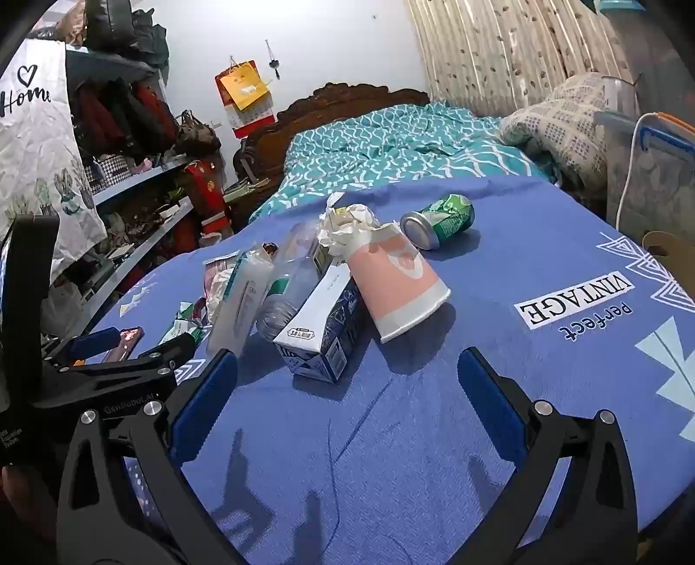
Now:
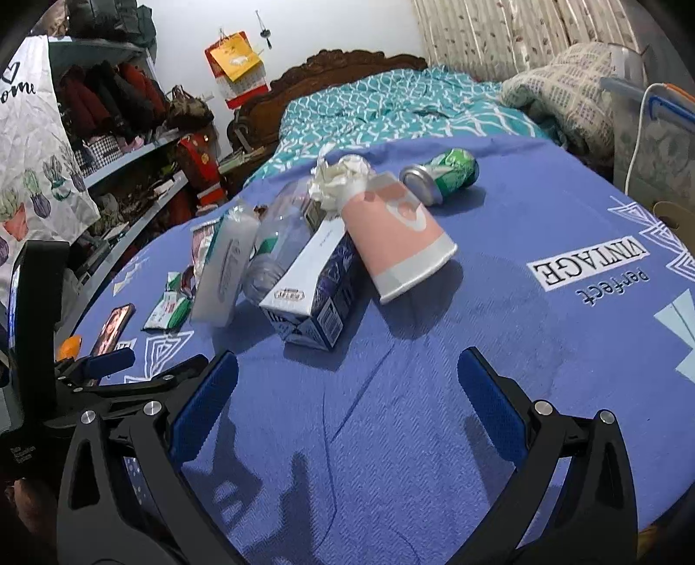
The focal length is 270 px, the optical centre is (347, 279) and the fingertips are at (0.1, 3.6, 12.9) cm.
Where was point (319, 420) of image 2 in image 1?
[324, 444]
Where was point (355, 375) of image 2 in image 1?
[357, 404]
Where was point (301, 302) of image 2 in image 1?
[312, 340]
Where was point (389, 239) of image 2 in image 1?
[389, 286]
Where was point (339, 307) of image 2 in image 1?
[344, 345]
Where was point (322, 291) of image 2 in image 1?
[330, 331]
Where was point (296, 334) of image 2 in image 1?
[305, 367]
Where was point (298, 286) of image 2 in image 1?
[309, 326]
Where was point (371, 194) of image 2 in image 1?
[374, 245]
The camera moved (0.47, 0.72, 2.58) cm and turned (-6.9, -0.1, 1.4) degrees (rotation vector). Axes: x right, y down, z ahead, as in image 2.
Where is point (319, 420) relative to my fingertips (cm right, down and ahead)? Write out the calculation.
Same point in image 1: (324, 444)
Lens distortion: too large to triangulate
Estimated depth ~ 15.3 cm
Right of the camera ~ -1.8 cm
Down from the camera ~ 8.9 cm
From the fingertips = (right, down, depth) - fingertips = (-1.8, 8.9, 15.3) - (0.1, 3.6, 12.9) = (-1.9, 5.3, 2.4) cm
If I closed now, would that point be between the fingertips? no
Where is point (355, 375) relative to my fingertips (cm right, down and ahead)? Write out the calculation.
Same point in image 1: (357, 404)
Lens distortion: small
Without the rotation = (357, 404) rotated by (6.9, 0.1, -1.4) degrees = (360, 366)
Disparity in y = 366 - 375 = -9 px, too small to triangulate
Estimated depth ~ 17.2 cm
Right of the camera ~ 0.5 cm
Down from the camera ~ 6.4 cm
From the fingertips = (right, down, depth) - fingertips = (0.5, 6.4, 17.2) - (0.1, 3.6, 12.9) = (0.4, 2.8, 4.3) cm
If I closed now, would that point be between the fingertips? no
